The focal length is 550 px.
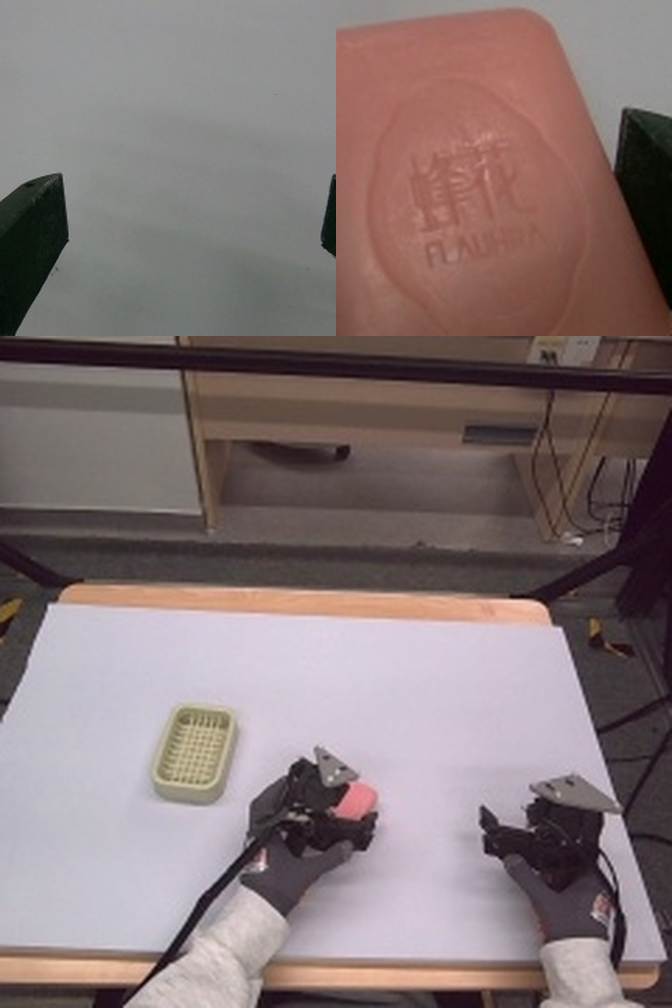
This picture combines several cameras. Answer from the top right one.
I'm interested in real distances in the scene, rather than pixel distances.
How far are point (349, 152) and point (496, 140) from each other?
2.4cm

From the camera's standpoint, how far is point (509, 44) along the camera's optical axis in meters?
0.098

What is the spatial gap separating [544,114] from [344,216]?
37 millimetres

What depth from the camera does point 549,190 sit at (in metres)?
0.084

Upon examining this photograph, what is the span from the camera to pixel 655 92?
0.136 metres

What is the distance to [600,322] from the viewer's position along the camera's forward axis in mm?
82

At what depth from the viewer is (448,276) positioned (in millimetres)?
80

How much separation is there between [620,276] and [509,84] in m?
0.036

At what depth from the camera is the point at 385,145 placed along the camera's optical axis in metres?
0.086

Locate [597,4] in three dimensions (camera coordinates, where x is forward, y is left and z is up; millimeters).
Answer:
(143, -23, 42)

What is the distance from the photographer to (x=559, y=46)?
10.2 cm

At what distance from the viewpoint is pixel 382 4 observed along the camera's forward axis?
5.06 inches

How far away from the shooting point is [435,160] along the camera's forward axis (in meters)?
0.086

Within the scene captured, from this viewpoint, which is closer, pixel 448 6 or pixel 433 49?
pixel 433 49

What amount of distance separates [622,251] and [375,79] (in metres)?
0.046

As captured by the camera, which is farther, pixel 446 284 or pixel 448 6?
pixel 448 6

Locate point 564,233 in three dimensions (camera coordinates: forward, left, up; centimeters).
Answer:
(7.7, -0.8, -0.9)

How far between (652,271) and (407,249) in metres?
0.036

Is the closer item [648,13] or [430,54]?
[430,54]

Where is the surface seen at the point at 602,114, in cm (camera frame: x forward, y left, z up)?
(13.1, -2.2, 1.2)
